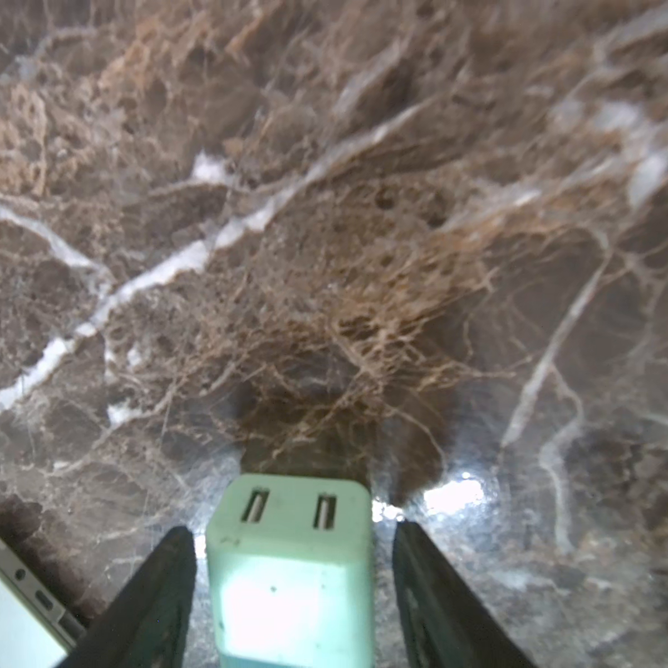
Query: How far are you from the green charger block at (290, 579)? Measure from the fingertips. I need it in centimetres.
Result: 1.3 cm
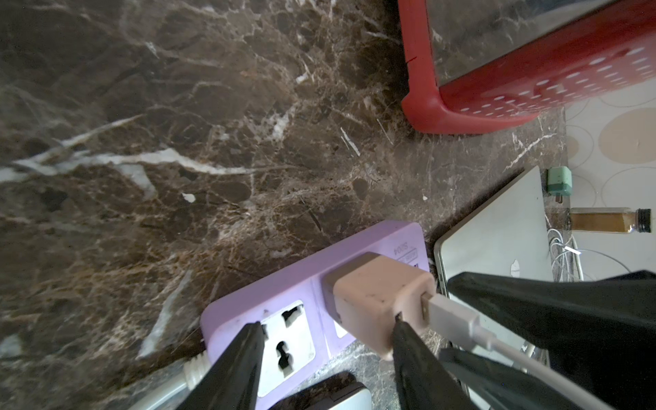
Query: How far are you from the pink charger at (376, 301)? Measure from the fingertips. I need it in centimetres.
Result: 2.5 cm
